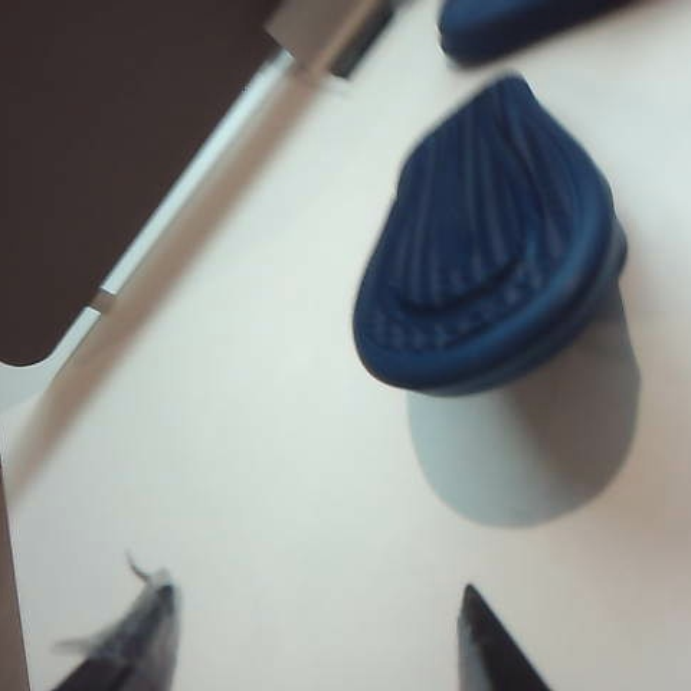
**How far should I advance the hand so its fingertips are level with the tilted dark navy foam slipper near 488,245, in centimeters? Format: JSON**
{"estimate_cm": 15.5}

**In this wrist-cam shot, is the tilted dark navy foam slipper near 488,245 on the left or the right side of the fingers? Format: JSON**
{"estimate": "right"}

